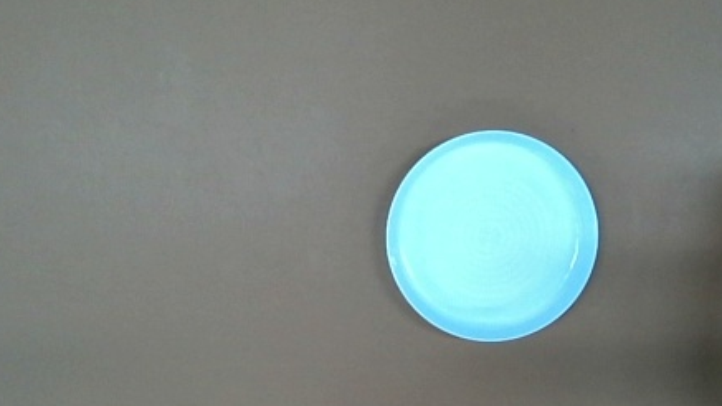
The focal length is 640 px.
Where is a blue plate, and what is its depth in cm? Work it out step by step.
Location: (494, 236)
Endpoints: (385, 236), (598, 236)
Apparent size = 598 − 385 = 213 px
Real size ≈ 18.8 cm
Distance = focal length × real size ÷ apparent size = 640 × 18.8 ÷ 213 = 56.5 cm
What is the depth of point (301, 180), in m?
0.578
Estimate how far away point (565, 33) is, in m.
0.555
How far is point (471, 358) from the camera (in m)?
0.596
